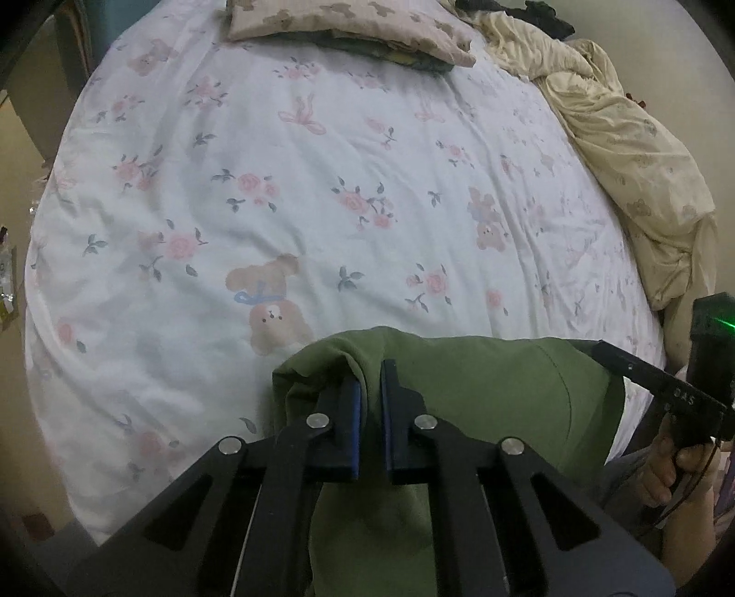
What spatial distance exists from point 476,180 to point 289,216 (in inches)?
8.42

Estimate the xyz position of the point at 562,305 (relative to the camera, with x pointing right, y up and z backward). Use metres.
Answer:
(0.241, -0.014, -0.293)

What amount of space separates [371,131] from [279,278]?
6.95 inches

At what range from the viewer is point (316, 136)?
220 mm

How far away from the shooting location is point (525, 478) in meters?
0.05

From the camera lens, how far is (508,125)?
361 mm

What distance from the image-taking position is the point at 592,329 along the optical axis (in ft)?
1.03

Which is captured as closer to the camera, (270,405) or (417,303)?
(270,405)

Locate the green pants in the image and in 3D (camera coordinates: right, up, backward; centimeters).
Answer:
(483,391), at (6.1, -5.2, -13.7)

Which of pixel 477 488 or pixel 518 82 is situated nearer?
pixel 477 488

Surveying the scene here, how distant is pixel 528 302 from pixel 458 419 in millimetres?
196

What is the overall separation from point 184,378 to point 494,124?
0.47m

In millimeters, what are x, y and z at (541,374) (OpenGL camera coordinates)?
(109, -51, -149)

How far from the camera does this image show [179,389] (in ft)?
0.43

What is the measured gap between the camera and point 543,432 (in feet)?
0.43

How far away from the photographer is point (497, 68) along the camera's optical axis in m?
0.47

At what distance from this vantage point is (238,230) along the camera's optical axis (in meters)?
0.17

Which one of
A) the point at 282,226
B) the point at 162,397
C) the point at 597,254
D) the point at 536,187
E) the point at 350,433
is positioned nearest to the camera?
the point at 350,433
